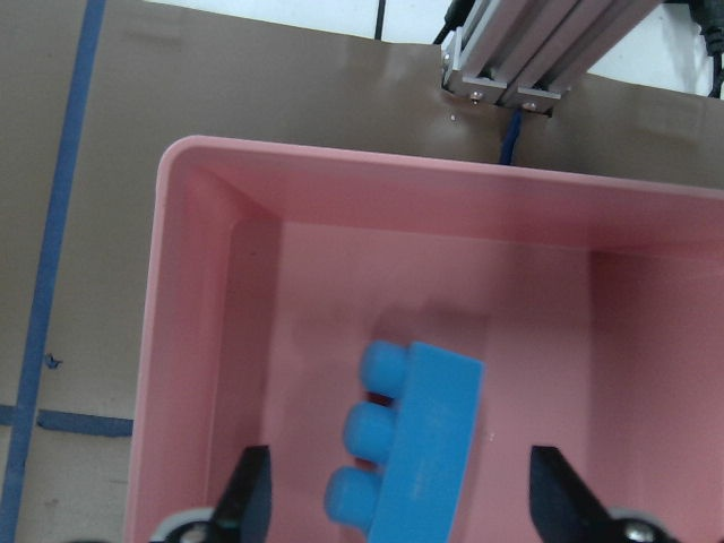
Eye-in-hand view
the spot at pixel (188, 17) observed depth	12.1 inches
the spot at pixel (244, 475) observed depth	5.3 inches
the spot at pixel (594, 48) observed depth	9.8 inches
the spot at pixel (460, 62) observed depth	11.2 inches
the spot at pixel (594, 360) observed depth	12.1 inches
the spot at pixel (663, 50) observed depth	13.4 inches
